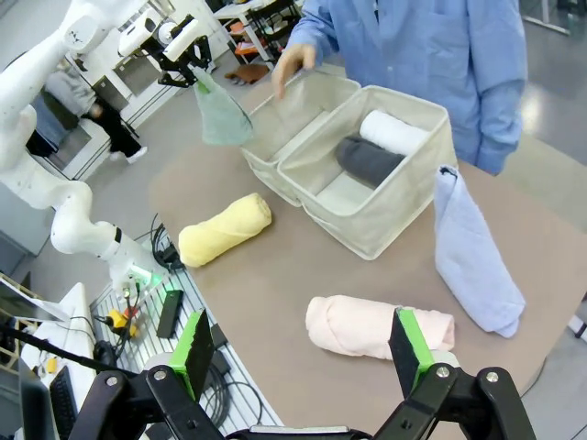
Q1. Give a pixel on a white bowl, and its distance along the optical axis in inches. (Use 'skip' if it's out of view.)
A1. skip

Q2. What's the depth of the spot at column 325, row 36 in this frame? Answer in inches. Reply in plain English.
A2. The picture puts the spot at column 325, row 36 at a depth of 29.2 inches.

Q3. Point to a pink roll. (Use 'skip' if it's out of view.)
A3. column 376, row 324

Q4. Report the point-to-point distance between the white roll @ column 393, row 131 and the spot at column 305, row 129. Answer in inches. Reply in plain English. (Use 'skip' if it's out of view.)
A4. The 3D distance between the white roll @ column 393, row 131 and the spot at column 305, row 129 comes to 12.9 inches.

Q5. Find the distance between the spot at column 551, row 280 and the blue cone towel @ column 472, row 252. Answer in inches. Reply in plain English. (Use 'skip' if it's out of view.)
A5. The distance of the spot at column 551, row 280 from the blue cone towel @ column 472, row 252 is about 7.2 inches.

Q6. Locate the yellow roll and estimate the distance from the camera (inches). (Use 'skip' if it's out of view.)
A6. column 222, row 230, 28.0 inches

